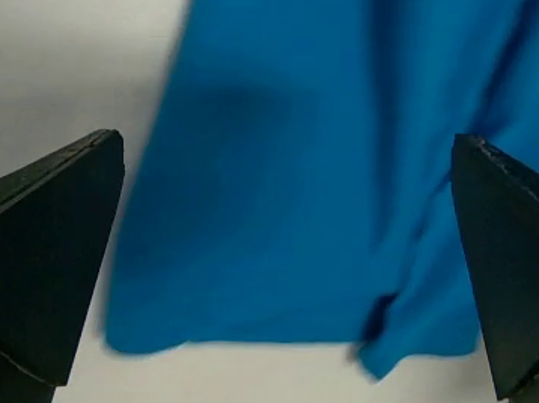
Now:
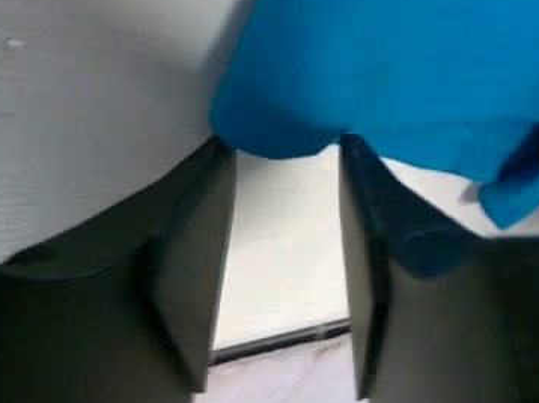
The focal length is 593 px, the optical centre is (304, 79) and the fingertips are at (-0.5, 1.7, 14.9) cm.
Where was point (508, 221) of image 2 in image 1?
[383, 371]
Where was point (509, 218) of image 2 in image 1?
[384, 369]
